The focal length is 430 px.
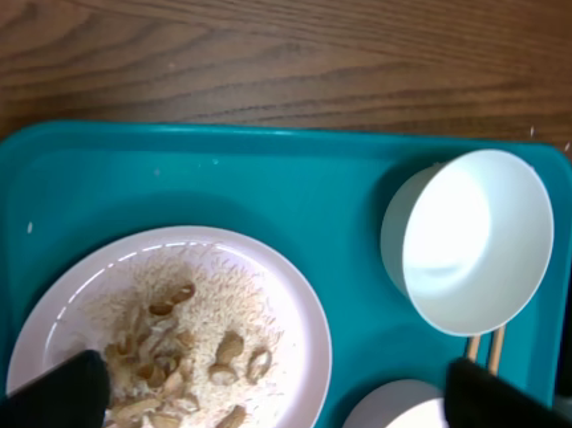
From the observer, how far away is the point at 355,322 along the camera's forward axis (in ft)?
1.00

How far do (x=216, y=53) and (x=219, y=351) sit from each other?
17.6cm

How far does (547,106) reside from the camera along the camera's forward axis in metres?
0.34

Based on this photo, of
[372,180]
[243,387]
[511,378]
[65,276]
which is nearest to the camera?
[65,276]

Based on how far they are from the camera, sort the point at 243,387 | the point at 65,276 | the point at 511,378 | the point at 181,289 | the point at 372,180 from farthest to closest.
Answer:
the point at 511,378 > the point at 372,180 > the point at 243,387 > the point at 181,289 > the point at 65,276

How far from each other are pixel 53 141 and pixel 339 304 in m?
0.20

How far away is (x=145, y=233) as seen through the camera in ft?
0.76

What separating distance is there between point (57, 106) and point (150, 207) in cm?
7.3

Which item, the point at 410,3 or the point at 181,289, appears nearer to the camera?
the point at 181,289

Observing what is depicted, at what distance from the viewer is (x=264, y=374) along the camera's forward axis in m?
0.28

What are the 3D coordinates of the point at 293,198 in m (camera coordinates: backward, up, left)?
(-0.277, 0.010, -0.005)

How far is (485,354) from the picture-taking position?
34.7 centimetres

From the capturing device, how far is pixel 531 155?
0.32 meters

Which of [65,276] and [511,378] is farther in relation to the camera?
[511,378]

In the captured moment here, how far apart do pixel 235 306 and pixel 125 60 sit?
155 mm

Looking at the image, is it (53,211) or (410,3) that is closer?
(53,211)

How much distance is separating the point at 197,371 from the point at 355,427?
0.12 metres

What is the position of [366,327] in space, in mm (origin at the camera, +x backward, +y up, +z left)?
(-309, -82, -58)

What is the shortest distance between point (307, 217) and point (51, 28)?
180 mm

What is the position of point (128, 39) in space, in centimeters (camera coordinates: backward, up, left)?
(-23.7, 9.7, 8.7)

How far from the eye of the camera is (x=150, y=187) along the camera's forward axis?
0.25 m

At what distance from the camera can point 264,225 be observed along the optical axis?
274 millimetres

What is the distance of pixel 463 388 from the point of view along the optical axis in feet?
0.28
